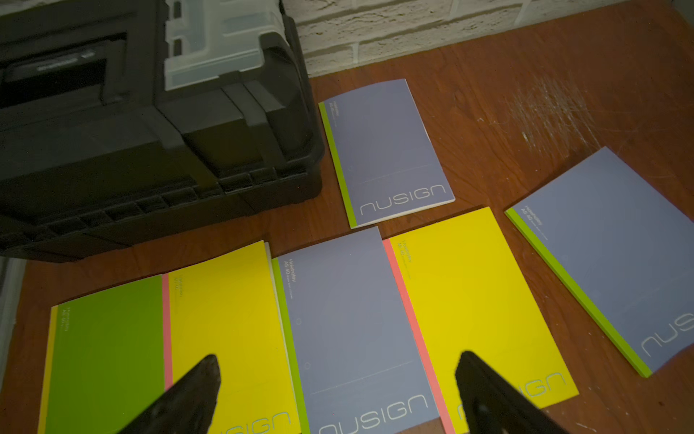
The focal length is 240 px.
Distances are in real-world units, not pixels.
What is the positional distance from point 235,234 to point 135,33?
0.22 metres

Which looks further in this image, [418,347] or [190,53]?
[418,347]

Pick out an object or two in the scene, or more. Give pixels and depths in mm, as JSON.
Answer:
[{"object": "pages", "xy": [615, 240], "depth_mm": 303}]

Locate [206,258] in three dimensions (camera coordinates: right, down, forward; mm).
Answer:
(-189, 48, 336)

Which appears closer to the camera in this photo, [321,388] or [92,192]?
[92,192]

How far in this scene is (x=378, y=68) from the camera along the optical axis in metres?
0.42

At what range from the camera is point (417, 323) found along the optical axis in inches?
11.39

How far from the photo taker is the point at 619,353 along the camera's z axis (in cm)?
26.8

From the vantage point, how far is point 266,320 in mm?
303

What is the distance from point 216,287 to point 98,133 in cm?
19.7

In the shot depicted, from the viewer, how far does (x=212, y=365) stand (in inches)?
3.45

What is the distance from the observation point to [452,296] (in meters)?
0.29

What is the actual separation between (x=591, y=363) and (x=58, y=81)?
596 mm

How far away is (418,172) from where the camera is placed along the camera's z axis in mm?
346

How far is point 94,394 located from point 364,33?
23.65 inches

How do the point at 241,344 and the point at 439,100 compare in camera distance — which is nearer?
the point at 241,344

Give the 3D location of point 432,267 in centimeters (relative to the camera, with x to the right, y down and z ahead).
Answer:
(11.4, 5.5, 30.6)

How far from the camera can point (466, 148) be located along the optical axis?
1.181 feet
